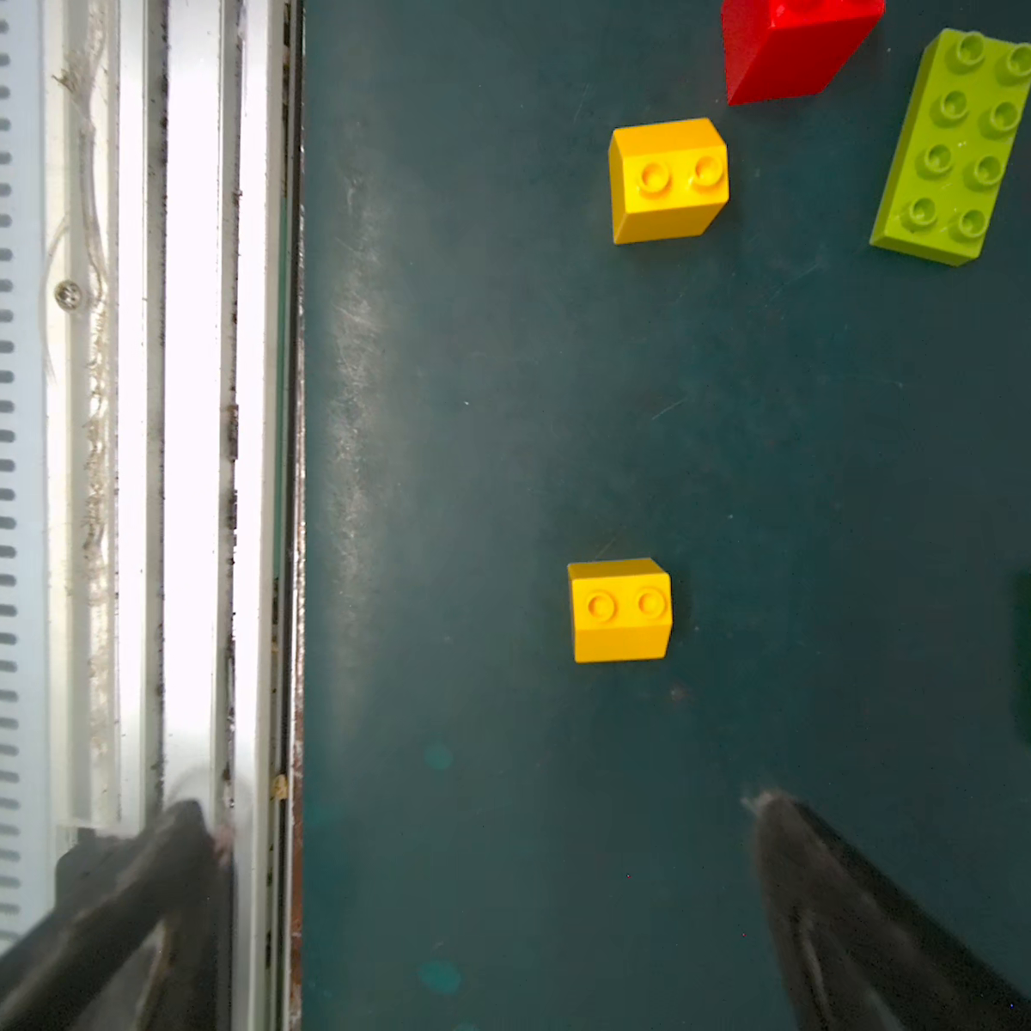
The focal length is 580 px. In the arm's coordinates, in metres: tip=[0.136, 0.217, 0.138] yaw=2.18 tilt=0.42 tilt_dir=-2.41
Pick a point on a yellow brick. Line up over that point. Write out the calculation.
Yellow brick: pixel (621, 592)
Going straight down, the gripper lands at: (494, 637)
Offset right in the image ~ 0.042 m
Offset up in the image ~ 0.022 m
Image right, in the arm's axes = (cos(yaw), sin(yaw)) = (cos(2.18), sin(2.18)) = (-0.572, 0.820)
Image up, in the arm's axes = (-sin(yaw), cos(yaw)) = (-0.820, -0.572)
Move = offset right * image right + offset up * image up = 0.042 * (-0.572, 0.820) + 0.022 * (-0.820, -0.572) = (-0.042, 0.022) m
Goal = tip + move = (0.136, 0.217) + (-0.042, 0.022) = (0.094, 0.239) m
Distance to move = sqrt((-0.042)**2 + 0.022**2) = 0.047 m
Lined up before the move (within 0.02 m)? 0.047 >= 0.02, so no
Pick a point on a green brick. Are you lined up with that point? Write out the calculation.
Green brick: pixel (965, 112)
Going straight down, the gripper lands at: (494, 637)
Offset right in the image ~ 0.149 m
Offset up in the image ~ 0.168 m
Image right, in the arm's axes = (cos(yaw), sin(yaw)) = (cos(2.18), sin(2.18)) = (-0.572, 0.820)
Image up, in the arm's axes = (-sin(yaw), cos(yaw)) = (-0.820, -0.572)
Move = offset right * image right + offset up * image up = 0.149 * (-0.572, 0.820) + 0.168 * (-0.820, -0.572) = (-0.223, 0.026) m
Goal = tip + move = (0.136, 0.217) + (-0.223, 0.026) = (-0.087, 0.243) m
Distance to move = sqrt((-0.223)**2 + 0.026**2) = 0.225 m
Lined up (within 0.02 m)? 0.225 >= 0.02, so no
